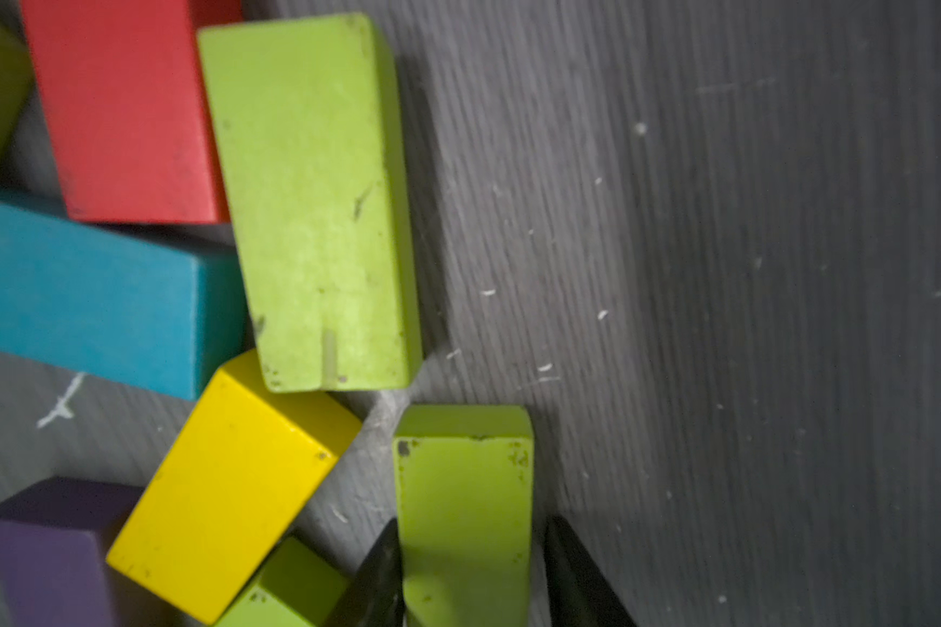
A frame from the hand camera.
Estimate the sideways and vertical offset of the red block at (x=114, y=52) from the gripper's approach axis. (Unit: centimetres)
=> Move the gripper 6.2 cm left and 9.9 cm up.
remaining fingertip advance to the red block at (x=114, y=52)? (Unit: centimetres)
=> 0.9 cm forward.
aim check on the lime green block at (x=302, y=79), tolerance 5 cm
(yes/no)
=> no
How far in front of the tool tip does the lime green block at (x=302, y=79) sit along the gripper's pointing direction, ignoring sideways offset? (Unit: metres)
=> Something like 0.006 m.
